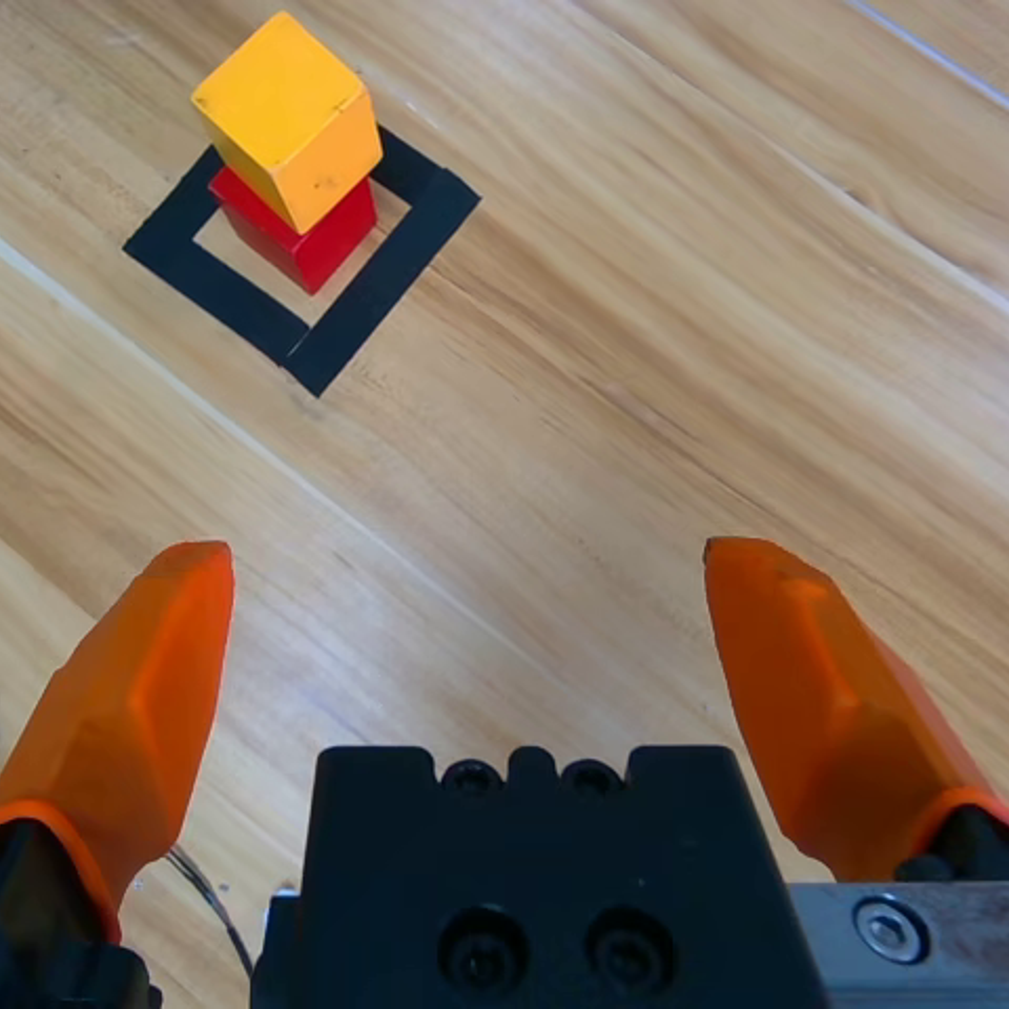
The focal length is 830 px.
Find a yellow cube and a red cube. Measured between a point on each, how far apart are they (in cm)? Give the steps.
Yellow cube: at (291, 116), depth ≈ 24.5 cm
Red cube: at (307, 257), depth ≈ 29.7 cm
Offset across the image ≈ 2.6 cm
Depth offset = 29.7 - 24.5 = 5.2 cm
Distance = √(offset across the image² + depth offset²) = √(2.6² + 5.2²) = 5.8 cm
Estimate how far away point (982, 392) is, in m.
0.308
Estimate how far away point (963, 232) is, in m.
0.313
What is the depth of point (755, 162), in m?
0.320
